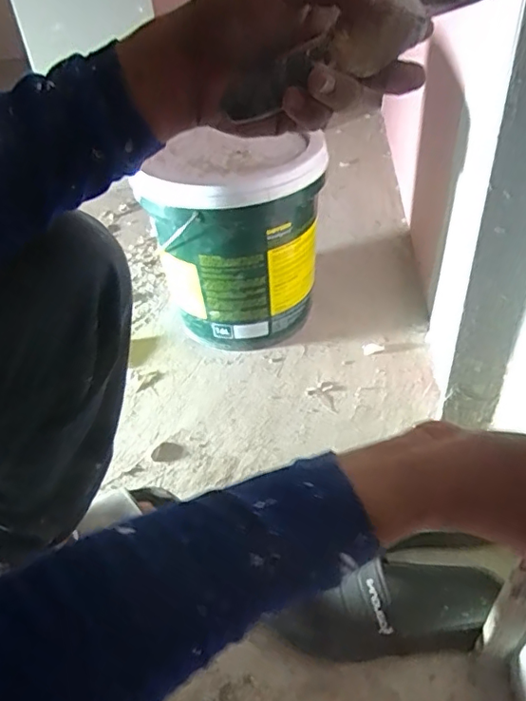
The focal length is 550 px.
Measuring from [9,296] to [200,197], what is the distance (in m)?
0.424

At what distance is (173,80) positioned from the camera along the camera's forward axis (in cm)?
30.9

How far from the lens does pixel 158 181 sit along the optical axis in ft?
2.576

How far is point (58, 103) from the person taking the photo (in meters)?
0.314

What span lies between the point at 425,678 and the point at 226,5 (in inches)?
24.95

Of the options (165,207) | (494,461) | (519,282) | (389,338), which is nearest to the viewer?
(494,461)

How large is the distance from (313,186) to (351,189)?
692 millimetres

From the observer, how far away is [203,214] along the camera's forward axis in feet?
2.547

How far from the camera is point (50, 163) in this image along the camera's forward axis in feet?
1.049

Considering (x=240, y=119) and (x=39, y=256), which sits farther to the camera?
(x=39, y=256)

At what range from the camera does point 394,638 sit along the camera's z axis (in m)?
0.562

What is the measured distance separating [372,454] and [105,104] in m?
0.247

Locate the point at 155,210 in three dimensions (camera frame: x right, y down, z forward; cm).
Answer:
(-15.9, -20.6, 80.4)

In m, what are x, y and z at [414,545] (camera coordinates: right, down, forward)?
(0.188, 0.243, 0.679)

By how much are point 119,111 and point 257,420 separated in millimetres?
599

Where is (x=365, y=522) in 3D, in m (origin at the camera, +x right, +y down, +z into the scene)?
(0.048, 0.082, 0.259)

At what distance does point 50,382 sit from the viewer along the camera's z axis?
41.0 cm

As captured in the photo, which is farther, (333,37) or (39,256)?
(39,256)

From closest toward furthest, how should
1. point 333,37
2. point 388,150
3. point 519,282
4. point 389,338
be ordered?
1. point 333,37
2. point 519,282
3. point 389,338
4. point 388,150

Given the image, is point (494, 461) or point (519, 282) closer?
point (494, 461)

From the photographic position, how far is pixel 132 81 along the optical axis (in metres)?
0.311

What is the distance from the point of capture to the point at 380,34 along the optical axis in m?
0.285

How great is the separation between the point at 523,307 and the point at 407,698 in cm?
44.6
